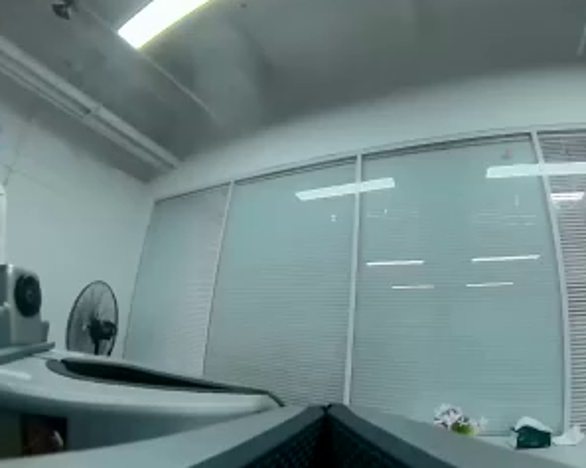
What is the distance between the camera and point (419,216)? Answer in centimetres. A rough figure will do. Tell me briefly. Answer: Point (419,216) appears at a camera distance of 156 centimetres.
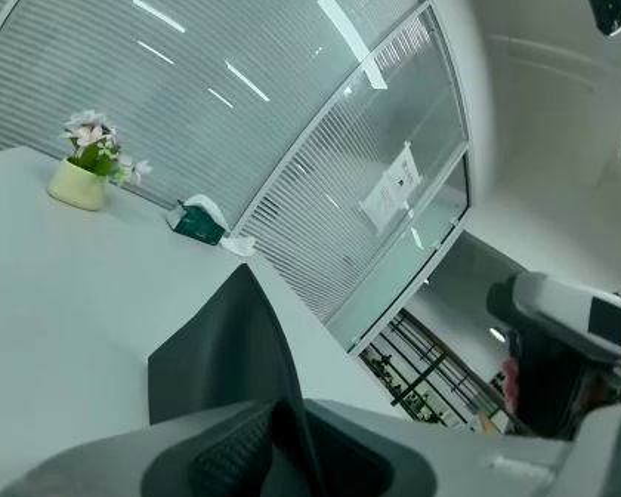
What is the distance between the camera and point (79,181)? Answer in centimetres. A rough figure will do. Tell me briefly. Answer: Point (79,181) appears at a camera distance of 29 centimetres.
